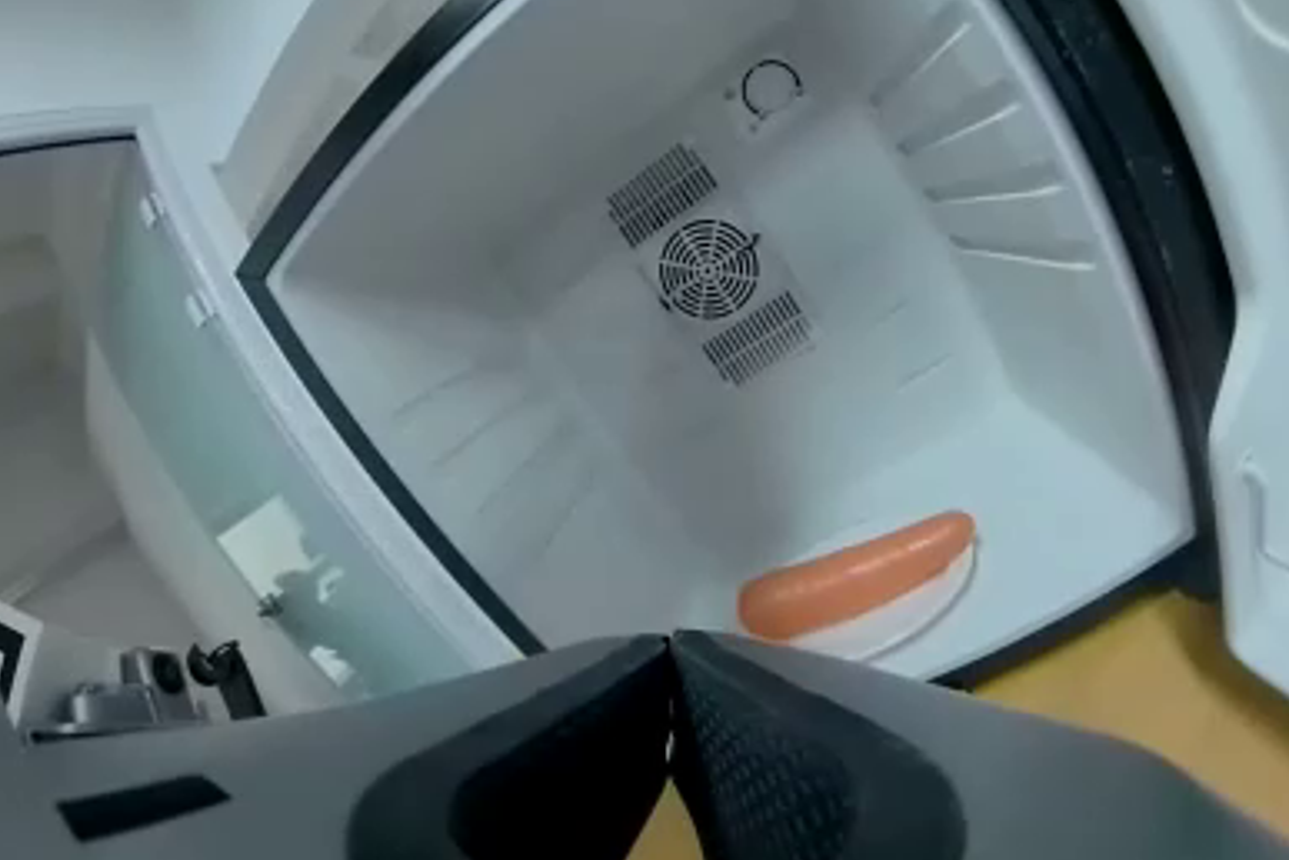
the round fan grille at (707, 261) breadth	8.1cm
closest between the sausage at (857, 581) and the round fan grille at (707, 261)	the sausage
